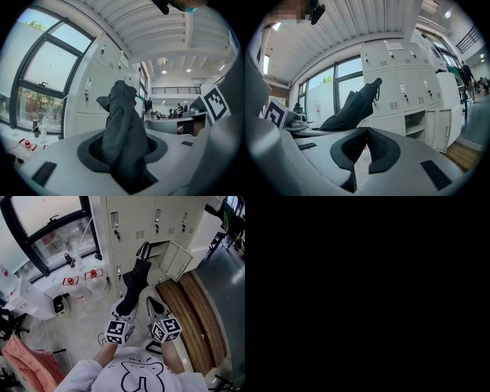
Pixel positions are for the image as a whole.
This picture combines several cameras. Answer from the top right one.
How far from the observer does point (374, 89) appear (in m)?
0.17

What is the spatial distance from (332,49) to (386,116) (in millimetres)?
1993

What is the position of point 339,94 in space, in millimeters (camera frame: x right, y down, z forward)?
(-737, -66, 1397)

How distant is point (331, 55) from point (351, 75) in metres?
0.91

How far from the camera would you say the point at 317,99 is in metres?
1.52

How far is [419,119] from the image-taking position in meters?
0.53

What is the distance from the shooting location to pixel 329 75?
1551 millimetres

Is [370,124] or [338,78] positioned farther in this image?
[338,78]

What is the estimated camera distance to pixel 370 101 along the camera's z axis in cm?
15.4

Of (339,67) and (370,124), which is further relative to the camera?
(339,67)

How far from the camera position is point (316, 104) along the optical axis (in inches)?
37.03

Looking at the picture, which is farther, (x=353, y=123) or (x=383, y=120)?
(x=383, y=120)

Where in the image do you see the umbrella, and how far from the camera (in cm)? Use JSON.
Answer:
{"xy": [354, 109], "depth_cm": 13.2}

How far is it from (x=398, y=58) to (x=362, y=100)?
680mm

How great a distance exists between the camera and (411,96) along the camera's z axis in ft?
1.50

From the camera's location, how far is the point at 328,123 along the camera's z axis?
0.348 feet

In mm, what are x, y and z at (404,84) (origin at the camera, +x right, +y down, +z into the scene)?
(340, -121, 483)

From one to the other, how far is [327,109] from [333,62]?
1448 mm
